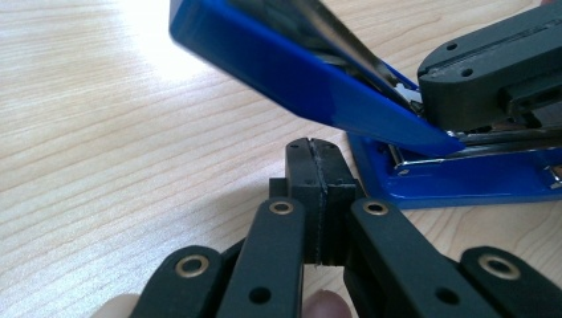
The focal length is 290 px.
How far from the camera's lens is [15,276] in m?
0.091

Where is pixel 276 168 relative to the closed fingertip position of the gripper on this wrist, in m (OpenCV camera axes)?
(-0.012, 0.002, 0.016)

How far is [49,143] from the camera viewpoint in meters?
0.117

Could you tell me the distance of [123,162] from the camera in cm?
11.8

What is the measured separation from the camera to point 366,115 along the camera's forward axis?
8.2cm

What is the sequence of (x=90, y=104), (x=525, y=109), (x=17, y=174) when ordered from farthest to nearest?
(x=90, y=104), (x=17, y=174), (x=525, y=109)

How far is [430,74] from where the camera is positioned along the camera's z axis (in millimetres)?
85

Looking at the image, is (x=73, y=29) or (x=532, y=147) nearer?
(x=532, y=147)

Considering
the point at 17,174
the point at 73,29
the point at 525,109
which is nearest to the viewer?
the point at 525,109

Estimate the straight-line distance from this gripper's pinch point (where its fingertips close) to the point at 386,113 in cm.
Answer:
3.8

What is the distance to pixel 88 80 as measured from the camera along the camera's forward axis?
0.137m

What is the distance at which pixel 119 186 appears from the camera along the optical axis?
0.112 m

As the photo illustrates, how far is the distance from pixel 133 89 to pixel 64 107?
3.0 centimetres

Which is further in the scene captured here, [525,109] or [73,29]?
[73,29]

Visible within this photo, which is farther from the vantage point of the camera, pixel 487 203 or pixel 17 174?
pixel 487 203

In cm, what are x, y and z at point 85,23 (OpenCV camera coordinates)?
(-10.9, -7.6, 15.8)

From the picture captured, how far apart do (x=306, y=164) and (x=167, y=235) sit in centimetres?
6.4

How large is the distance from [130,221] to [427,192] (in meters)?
0.118

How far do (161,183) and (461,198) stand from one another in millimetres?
126

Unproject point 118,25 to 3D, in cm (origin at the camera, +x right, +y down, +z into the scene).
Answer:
(-9.2, -7.6, 16.2)

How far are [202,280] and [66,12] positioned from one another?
7.50 inches

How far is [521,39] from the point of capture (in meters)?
0.076

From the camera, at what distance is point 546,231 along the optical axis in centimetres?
13.3

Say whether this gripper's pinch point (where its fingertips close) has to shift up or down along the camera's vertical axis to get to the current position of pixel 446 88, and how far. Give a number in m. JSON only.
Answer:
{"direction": "up", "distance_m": 0.022}

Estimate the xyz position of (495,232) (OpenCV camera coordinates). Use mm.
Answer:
(96, 33, 128)

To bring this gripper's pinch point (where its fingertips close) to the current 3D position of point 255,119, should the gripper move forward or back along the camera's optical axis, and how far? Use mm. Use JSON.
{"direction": "forward", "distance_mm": 29}
